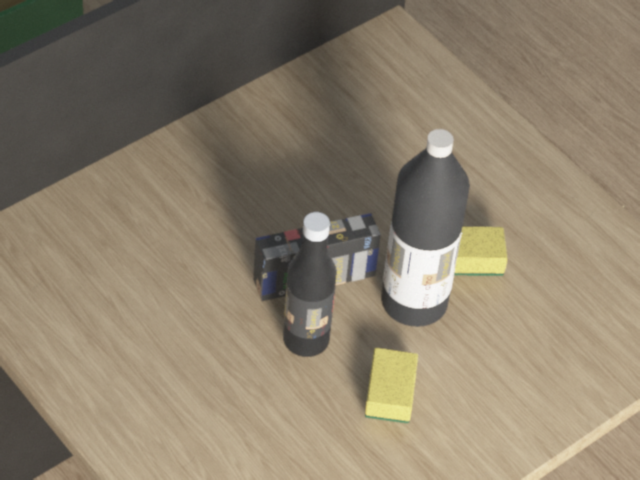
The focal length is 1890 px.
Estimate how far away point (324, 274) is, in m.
2.278
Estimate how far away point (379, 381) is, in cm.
233.3
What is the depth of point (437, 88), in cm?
270.3
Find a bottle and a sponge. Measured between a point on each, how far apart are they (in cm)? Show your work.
Bottle: pixel (425, 234), depth ≈ 228.8 cm
Sponge: pixel (481, 252), depth ≈ 246.9 cm
Gap across the image ≈ 8.6 cm
Depth gap = 246.9 - 228.8 = 18.1 cm
Total distance = √(gap across the image² + depth gap²) = √(8.6² + 18.1²) = 20.0 cm
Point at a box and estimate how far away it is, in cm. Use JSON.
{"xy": [344, 247], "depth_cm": 241.0}
